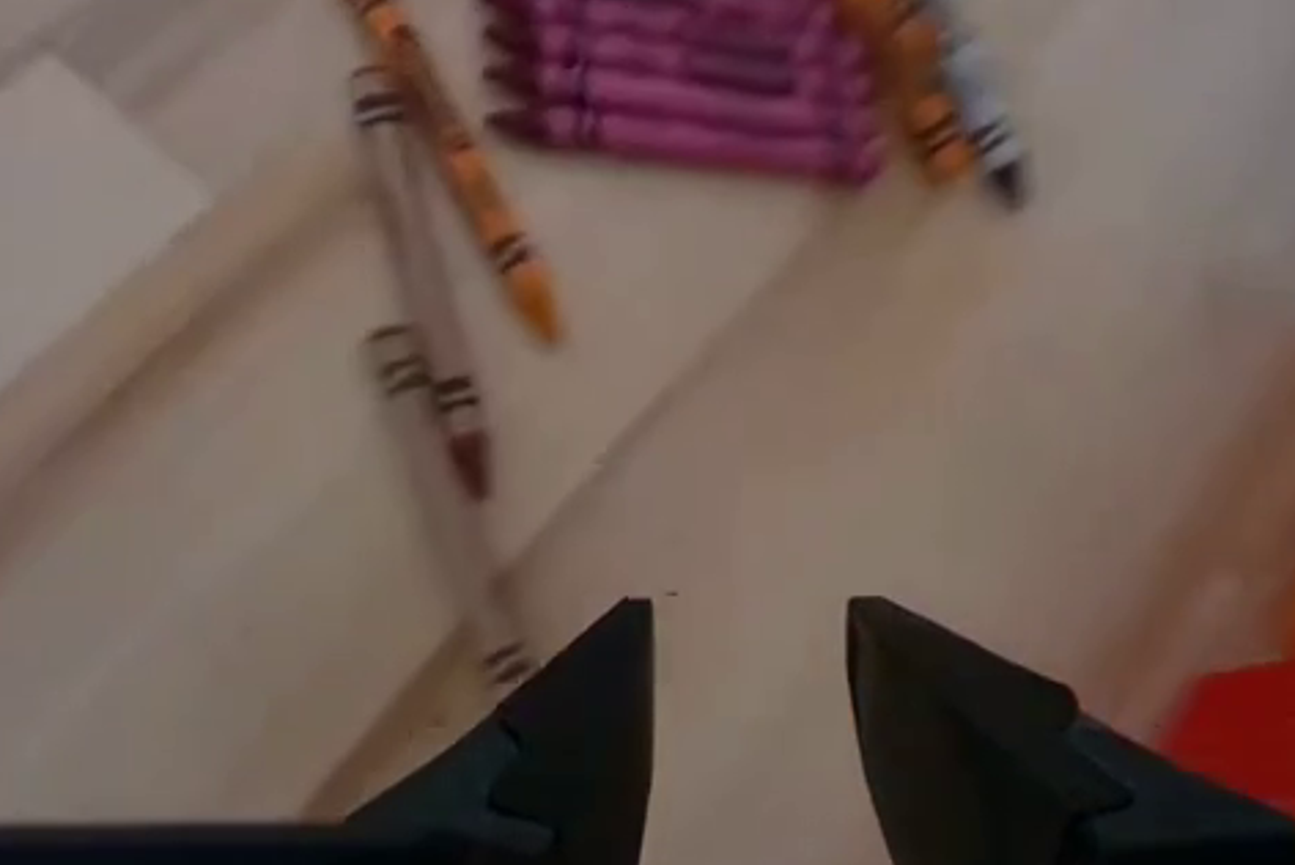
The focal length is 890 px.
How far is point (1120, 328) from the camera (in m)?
0.239
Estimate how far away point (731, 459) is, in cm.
20.3
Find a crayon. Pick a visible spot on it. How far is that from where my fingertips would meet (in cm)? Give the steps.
Where the fingertips would meet: pixel (761, 639), depth ~ 11.0 cm
Crayon: pixel (821, 157), depth ~ 21.0 cm
Forward = object depth - fingertip depth = 21.0 - 11.0 = 10.0 cm
Right of the fingertips ~ 2.4 cm
Down from the fingertips ~ -9.6 cm
Distance = sqrt(forward**2 + right**2 + down**2) = sqrt(10.0**2 + 2.4**2 + (-9.6)**2) = 14.1 cm
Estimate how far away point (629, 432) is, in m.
0.197
